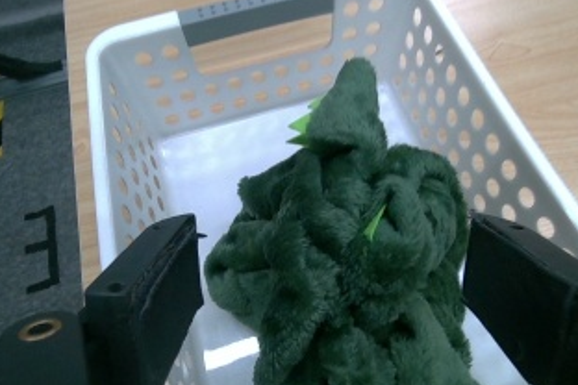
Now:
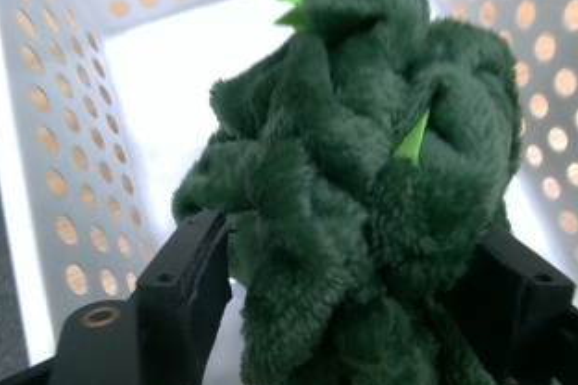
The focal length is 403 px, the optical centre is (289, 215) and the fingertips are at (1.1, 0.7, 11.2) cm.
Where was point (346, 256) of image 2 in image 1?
[325, 293]
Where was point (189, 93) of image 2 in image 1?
[219, 183]
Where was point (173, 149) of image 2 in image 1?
[204, 224]
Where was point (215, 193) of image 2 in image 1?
[239, 256]
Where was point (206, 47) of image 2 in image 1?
[233, 150]
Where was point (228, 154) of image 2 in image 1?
[250, 229]
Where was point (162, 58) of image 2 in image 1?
[199, 156]
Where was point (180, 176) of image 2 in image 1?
[212, 245]
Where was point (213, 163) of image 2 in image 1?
[239, 236]
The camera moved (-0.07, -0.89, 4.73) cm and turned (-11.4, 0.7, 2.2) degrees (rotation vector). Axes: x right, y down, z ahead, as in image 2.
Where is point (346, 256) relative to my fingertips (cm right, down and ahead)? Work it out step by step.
Same point in image 1: (325, 293)
Lens distortion: small
Corrected for the turn = (325, 293) rotated by (11.4, -0.7, -2.2) degrees = (321, 211)
Shift in y = 211 - 256 = -45 px
Pixels from centre = 211 - 215 = -4 px
Depth = (focal length · move down - pixels from centre · move ahead) / shift = (403 · (-0.89) - (-4) · 4.73) / (-45) = (-358.67 - (-18.92)) / (-45) = -339.75 / (-45) = 7.5 cm
Right of the camera = (x - centre x) · depth / focal length = (346 - 289) · 7.5 / 403 = 1.1 cm
Down from the camera = (y - centre y) · depth / focal length = (256 - 215) · 7.5 / 403 = 0.8 cm
From the fingertips = (right, down, depth) - fingertips = (1.1, 0.8, 7.5) - (1.1, 0.7, 11.2) = (0.0, 0.1, -3.7) cm
Would closing now pinch that exact spot? maybe
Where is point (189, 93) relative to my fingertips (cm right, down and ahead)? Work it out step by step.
Same point in image 1: (219, 183)
Lens distortion: small
Corrected for the turn = (219, 183) rotated by (11.4, -0.7, -2.2) degrees = (208, 103)
Shift in x = 208 - 189 = 19 px
Pixels from centre = 208 - 289 = -81 px
Depth = (focal length · move right - pixels from centre · move ahead) / shift = (403 · (-0.07) - (-81) · 4.73) / 19 = (-28.21 - (-383.13)) / 19 = 354.92 / 19 = 18.7 cm
Right of the camera = (x - centre x) · depth / focal length = (189 - 289) · 18.7 / 403 = -4.6 cm
Down from the camera = (y - centre y) · depth / focal length = (93 - 215) · 18.7 / 403 = -5.7 cm
From the fingertips = (right, down, depth) - fingertips = (-4.6, -5.7, 18.7) - (1.1, 0.7, 11.2) = (-5.7, -6.4, 7.5) cm
Would closing now pinch that exact spot? no
